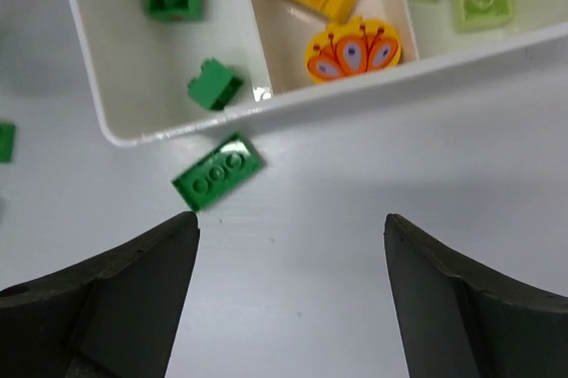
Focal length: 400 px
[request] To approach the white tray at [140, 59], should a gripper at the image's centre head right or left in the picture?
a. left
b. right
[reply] a
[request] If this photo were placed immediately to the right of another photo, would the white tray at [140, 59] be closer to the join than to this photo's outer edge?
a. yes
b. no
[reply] a
